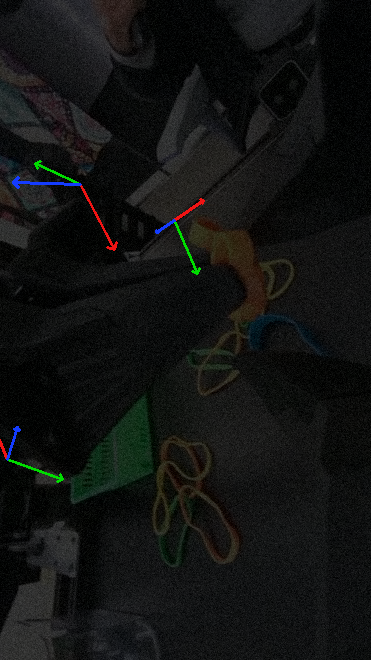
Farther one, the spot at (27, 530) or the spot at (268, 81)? The spot at (27, 530).
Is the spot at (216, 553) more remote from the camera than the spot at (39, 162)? no
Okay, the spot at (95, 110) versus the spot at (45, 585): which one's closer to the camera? the spot at (45, 585)
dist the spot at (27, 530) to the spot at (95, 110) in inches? I'd say 90.3 inches.
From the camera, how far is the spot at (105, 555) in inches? Looks like 16.4 inches.
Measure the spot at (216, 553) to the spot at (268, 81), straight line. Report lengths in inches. Close to 17.2 inches.
